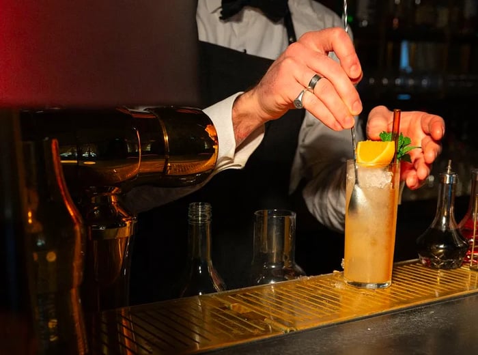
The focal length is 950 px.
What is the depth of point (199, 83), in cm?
152.2
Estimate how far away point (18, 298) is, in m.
0.745
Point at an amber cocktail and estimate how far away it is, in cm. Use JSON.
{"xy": [371, 224], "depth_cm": 103.7}
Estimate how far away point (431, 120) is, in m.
1.154
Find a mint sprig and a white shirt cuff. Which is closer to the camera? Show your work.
Mint sprig: pixel (401, 145), depth ≈ 104.6 cm
White shirt cuff: pixel (229, 138), depth ≈ 118.8 cm
Depths: 104.6 < 118.8
Answer: mint sprig
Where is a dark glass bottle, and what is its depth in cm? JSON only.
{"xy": [444, 230], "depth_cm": 110.6}
